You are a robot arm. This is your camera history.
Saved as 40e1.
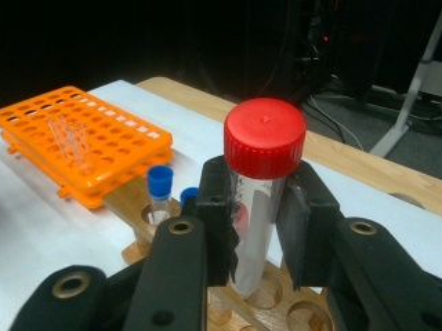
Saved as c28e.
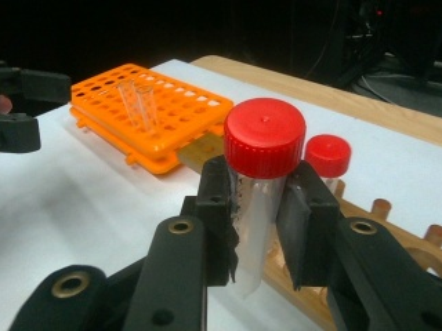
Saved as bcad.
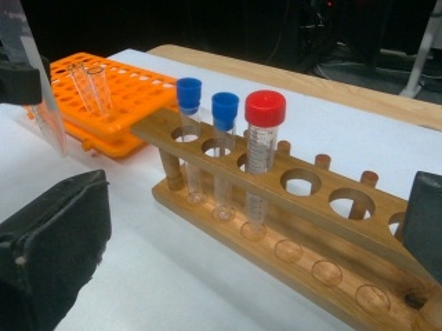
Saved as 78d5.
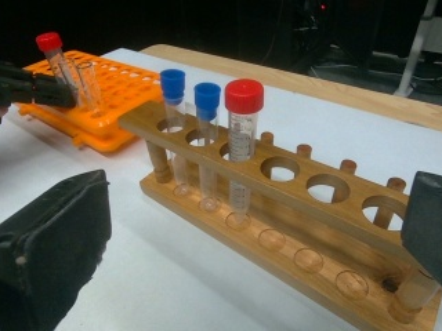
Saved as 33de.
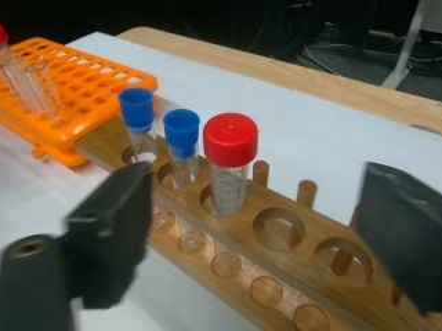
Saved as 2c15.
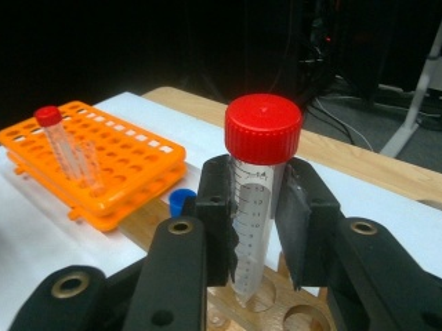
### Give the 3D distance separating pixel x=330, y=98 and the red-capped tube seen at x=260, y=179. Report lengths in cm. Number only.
201.2

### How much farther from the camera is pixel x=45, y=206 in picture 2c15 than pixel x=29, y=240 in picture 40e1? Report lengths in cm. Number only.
5.0

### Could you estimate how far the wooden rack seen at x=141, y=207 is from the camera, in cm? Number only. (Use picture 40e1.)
21.8

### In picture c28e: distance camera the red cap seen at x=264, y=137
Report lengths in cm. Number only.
6.9

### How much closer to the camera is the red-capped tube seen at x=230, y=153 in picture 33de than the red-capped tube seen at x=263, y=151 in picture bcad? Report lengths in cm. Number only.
5.9

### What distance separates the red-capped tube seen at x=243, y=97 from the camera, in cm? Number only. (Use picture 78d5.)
15.0

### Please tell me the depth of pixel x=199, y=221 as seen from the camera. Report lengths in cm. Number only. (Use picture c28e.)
7.0

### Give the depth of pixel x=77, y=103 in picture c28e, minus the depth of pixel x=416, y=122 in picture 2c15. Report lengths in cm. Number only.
-116.3

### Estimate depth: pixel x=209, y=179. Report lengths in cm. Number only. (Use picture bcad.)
27.7

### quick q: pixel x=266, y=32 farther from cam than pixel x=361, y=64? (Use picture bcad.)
no

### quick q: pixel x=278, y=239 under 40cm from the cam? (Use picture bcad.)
yes

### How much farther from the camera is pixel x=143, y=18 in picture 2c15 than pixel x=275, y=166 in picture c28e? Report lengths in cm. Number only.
134.1

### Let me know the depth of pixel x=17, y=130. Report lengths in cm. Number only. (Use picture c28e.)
18.6

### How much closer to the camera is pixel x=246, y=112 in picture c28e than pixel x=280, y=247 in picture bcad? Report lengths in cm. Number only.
14.4

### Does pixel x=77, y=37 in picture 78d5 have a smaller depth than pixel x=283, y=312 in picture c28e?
no

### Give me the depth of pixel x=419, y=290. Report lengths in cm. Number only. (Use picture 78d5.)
14.9

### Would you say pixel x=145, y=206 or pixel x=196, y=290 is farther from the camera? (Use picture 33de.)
pixel x=196, y=290

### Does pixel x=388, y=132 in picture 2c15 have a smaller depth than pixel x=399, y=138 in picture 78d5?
no

